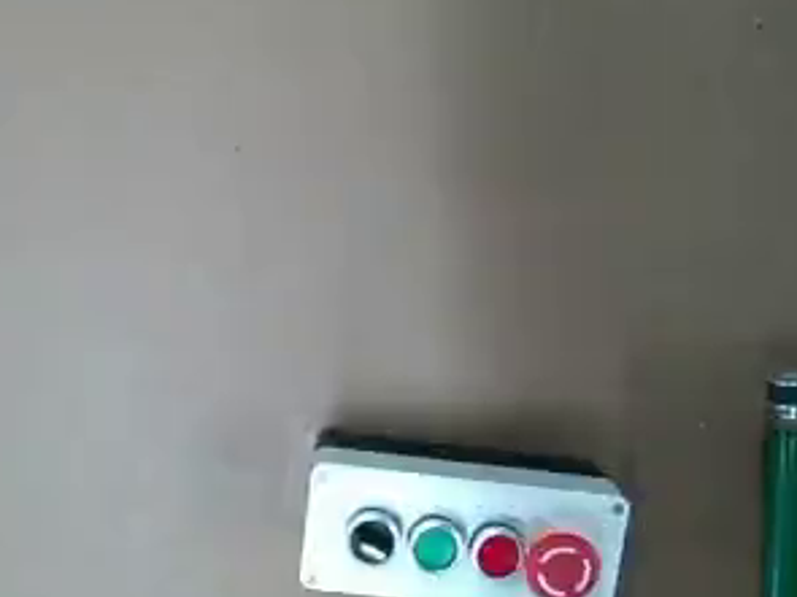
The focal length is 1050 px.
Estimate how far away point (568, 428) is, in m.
0.619
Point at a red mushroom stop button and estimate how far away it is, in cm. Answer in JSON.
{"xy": [563, 560], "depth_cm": 54.1}
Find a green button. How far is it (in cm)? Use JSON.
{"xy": [436, 541], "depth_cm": 55.0}
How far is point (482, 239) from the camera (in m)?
0.601
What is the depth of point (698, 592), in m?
0.636
